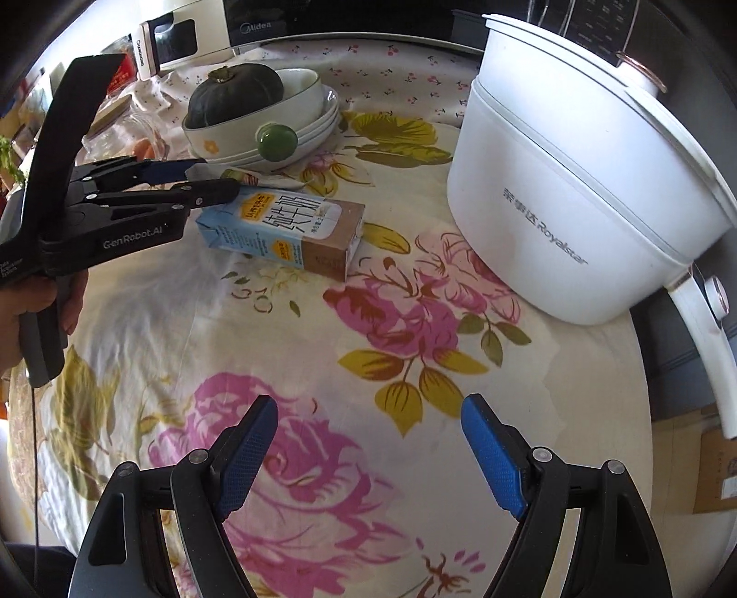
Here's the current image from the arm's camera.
**Pixel (250, 213) is further than pixel (292, 505) by how much, in cm? Digits only.**
3.5

**So how far away from us is pixel (526, 421) in this picture, in cm? Digits only.**
16.2

**Tell me the distance between the camera and pixel (379, 249). Give it in cm. Digits only.**
21.0

**how much further back is pixel (157, 363) compared to pixel (236, 445)
Give it in cm. Digits only.**
8.9

**Pixel (368, 288) — depth, in cm? Digits only.**
19.6

**Can you estimate how far pixel (292, 505) is from pixel (379, 249), in cm? Digits only.**
18.6

